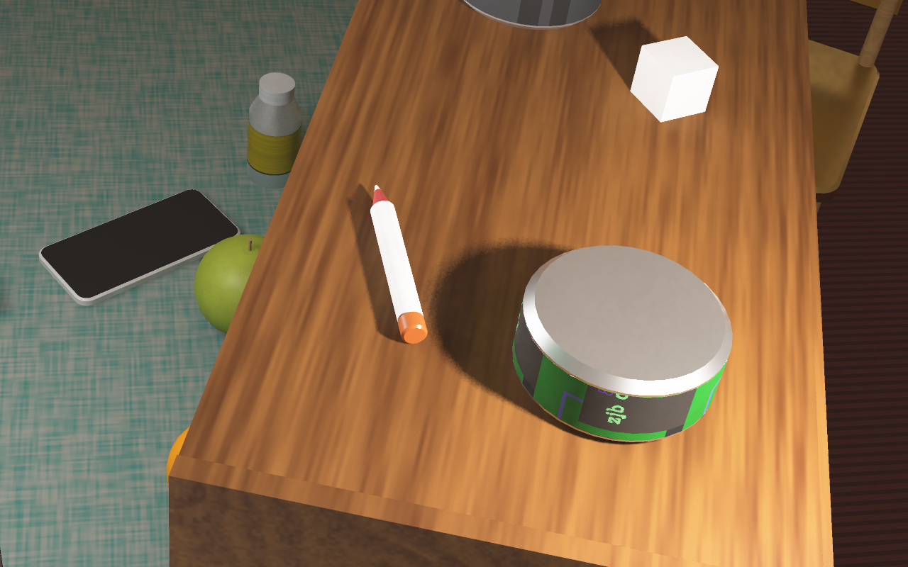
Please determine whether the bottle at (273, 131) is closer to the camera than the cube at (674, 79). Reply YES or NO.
NO.
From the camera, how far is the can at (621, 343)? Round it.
About 0.6 m.
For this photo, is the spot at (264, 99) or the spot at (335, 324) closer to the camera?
The spot at (335, 324).
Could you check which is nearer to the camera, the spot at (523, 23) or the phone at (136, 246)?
The spot at (523, 23).
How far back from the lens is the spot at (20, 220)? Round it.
About 1.2 m.
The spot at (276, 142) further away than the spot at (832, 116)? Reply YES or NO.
NO.
